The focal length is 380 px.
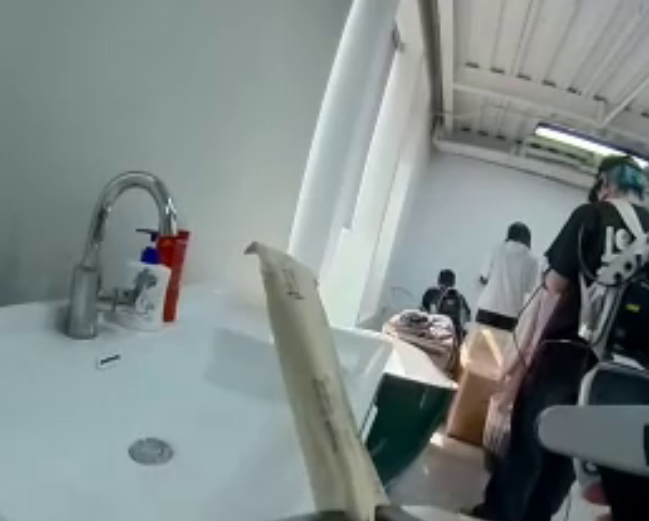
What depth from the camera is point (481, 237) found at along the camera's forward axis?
397.5 cm

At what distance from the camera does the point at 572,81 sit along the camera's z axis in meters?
2.835

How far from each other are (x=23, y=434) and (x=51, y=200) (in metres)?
0.445

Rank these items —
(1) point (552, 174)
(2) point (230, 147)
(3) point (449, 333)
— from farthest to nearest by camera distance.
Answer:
(1) point (552, 174) > (3) point (449, 333) > (2) point (230, 147)

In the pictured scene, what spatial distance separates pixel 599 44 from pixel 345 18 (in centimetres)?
193.7

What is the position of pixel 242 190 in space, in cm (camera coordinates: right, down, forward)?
(-27.5, -23.9, 128.2)

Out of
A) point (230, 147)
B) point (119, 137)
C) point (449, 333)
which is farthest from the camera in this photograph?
point (449, 333)

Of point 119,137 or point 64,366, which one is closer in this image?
point 64,366

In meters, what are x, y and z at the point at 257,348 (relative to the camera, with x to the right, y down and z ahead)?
(-0.141, 0.181, 0.772)

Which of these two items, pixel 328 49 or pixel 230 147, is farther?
pixel 328 49

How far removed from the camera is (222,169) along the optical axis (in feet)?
3.739

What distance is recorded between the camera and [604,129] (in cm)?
307.1

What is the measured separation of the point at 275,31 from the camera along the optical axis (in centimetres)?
118.3

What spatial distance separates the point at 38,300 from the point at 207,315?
0.353 metres

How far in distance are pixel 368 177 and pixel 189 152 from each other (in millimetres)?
1911

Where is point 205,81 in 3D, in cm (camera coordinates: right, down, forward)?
(-31.0, -46.7, 95.2)

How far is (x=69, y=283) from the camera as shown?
697 millimetres

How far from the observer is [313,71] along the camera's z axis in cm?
152.4

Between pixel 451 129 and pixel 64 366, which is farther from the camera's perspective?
pixel 451 129

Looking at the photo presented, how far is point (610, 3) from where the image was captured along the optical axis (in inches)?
69.25

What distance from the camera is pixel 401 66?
265.2 centimetres

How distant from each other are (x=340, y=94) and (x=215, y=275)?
103.7cm

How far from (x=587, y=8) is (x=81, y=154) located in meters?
2.782
